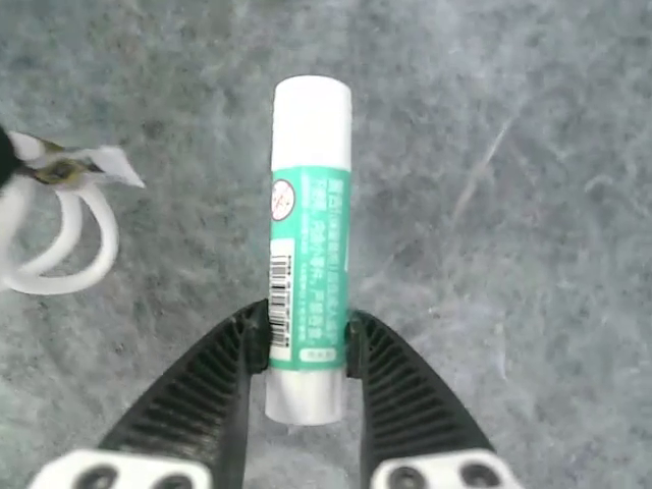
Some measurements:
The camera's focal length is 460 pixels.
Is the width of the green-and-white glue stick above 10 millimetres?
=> Yes.
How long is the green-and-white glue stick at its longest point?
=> Around 93 millimetres.
